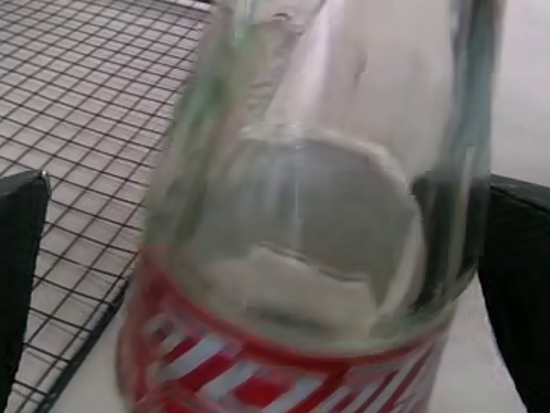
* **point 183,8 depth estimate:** 0.395 meters
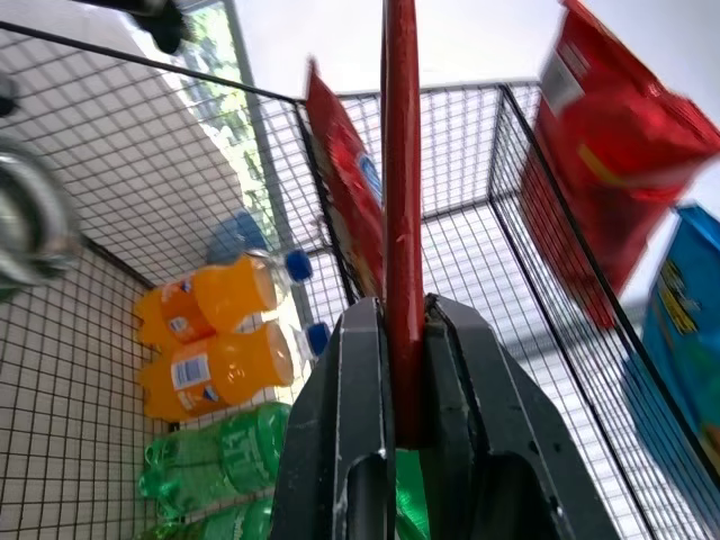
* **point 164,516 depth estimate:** 0.324 meters
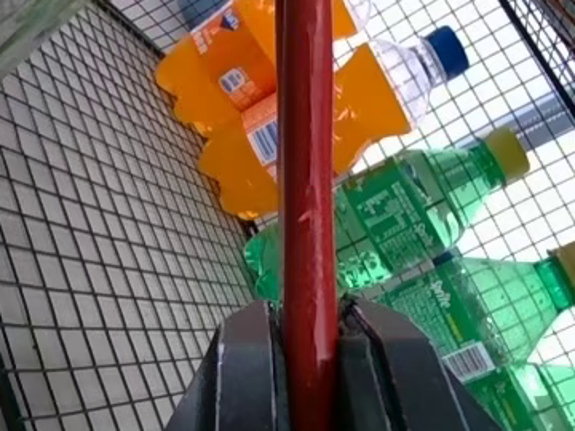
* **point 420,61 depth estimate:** 0.364 meters
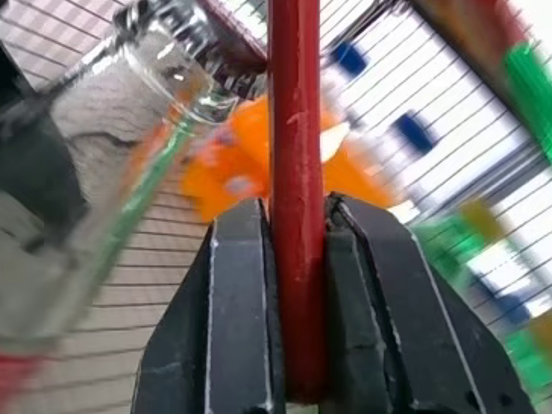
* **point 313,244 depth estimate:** 0.078 meters
